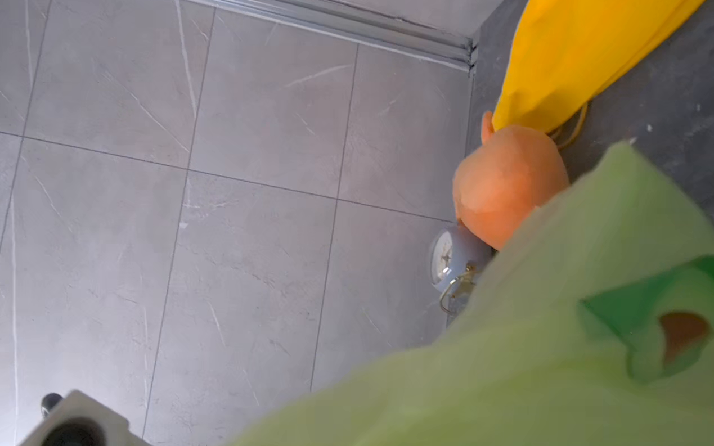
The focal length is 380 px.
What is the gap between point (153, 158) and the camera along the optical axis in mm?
576

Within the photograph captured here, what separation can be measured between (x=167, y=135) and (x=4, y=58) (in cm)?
26.7

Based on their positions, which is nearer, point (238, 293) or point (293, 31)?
point (238, 293)

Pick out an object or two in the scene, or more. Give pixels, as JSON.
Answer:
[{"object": "bag", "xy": [553, 445]}]

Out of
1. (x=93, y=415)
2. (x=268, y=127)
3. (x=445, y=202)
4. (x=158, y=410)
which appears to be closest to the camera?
(x=93, y=415)

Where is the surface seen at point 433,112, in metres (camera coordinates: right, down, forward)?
(0.129, -0.179, 0.707)

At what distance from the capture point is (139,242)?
1.801 ft

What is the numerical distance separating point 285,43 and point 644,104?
0.514 meters

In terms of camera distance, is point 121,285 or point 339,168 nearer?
point 121,285

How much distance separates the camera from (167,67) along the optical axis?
60.4cm

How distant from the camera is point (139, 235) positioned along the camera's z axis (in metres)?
0.551

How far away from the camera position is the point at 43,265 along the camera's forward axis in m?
0.511

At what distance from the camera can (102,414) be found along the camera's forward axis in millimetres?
129

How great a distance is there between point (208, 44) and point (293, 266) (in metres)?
0.369

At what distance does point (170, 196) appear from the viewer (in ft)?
1.878

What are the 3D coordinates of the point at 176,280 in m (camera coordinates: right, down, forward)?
(-0.281, 0.084, 0.553)

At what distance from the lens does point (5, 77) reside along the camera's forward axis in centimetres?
54.4

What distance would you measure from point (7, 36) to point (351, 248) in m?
0.621
